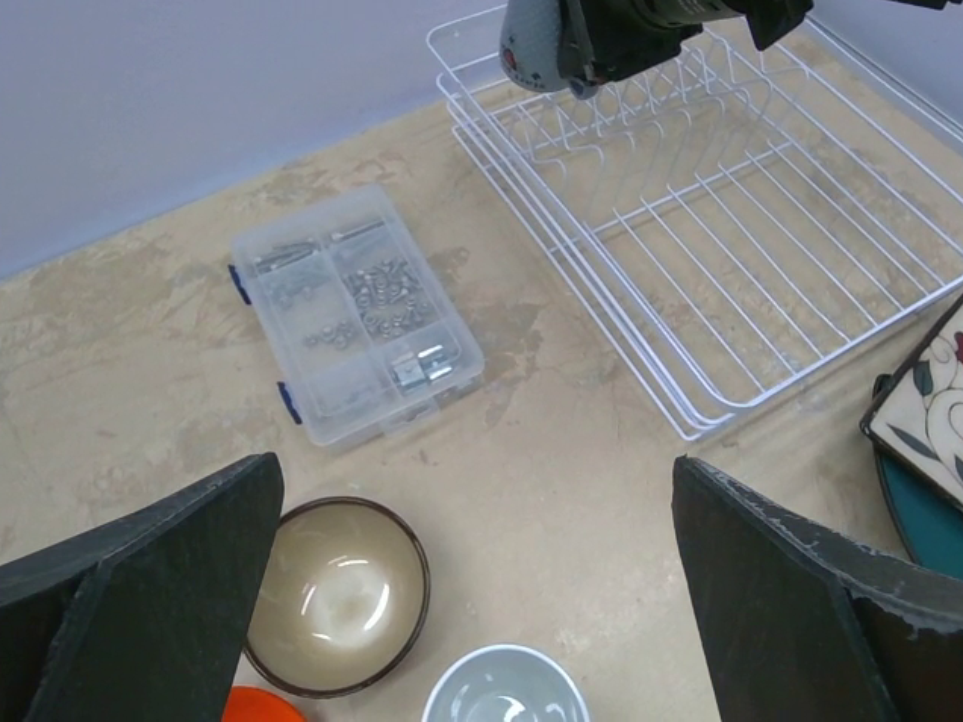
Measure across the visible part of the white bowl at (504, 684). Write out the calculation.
True size: about 6.6 cm
Opposite edges: (436, 683), (573, 683)
Size in pixels = 573 - 436 = 137 px
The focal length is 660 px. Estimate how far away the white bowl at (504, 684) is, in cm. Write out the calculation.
Depth = focal length * true size / size in pixels = 660 * 6.6 / 137 = 31.8 cm
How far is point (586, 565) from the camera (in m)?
0.45
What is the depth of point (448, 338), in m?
0.49
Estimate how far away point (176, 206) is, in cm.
59.7
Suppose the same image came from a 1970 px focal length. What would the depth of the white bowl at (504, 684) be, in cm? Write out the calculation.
Depth = focal length * true size / size in pixels = 1970 * 6.6 / 137 = 94.9 cm
